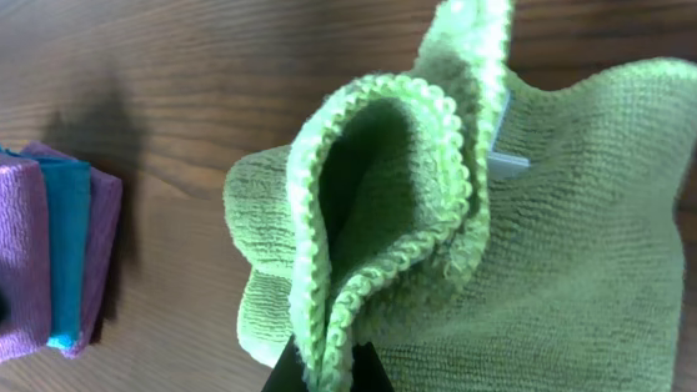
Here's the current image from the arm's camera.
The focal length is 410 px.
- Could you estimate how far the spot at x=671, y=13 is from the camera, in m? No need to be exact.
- 0.14 m
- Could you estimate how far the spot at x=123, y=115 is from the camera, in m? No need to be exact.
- 0.30 m
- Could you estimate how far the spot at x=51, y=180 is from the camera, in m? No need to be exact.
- 0.25 m
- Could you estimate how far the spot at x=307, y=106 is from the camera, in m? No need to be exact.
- 0.22 m
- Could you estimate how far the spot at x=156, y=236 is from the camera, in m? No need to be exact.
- 0.27 m
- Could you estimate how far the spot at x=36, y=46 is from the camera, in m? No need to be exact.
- 0.39 m
